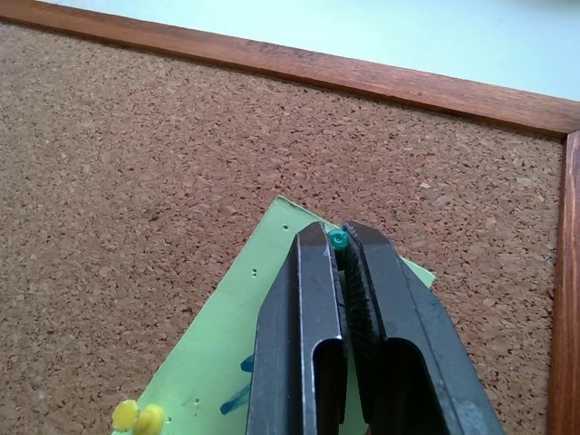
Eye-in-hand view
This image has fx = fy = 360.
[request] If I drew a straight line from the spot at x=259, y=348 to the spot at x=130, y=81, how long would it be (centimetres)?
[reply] Roughly 13.8 cm in a straight line.
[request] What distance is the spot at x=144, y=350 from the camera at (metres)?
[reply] 0.094 m from the camera.
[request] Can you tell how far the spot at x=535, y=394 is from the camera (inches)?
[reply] 3.3 in from the camera.
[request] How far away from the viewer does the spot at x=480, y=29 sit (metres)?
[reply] About 0.171 m from the camera.
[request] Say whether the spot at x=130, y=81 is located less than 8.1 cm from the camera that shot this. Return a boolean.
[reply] false
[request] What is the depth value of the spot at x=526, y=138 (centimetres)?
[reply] Maybe 12.4 cm.
